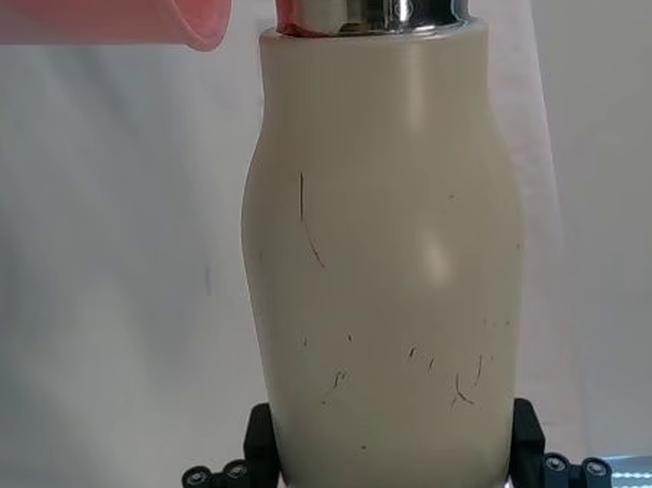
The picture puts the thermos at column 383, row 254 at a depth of 11.2 cm.
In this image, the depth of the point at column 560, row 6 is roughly 68.6 cm.
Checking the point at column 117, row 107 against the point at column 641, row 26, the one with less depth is the point at column 117, row 107.
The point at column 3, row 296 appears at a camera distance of 18.3 cm.
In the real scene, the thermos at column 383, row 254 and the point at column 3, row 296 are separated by 13.2 cm, point to point.
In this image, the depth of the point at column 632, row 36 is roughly 68.0 cm.
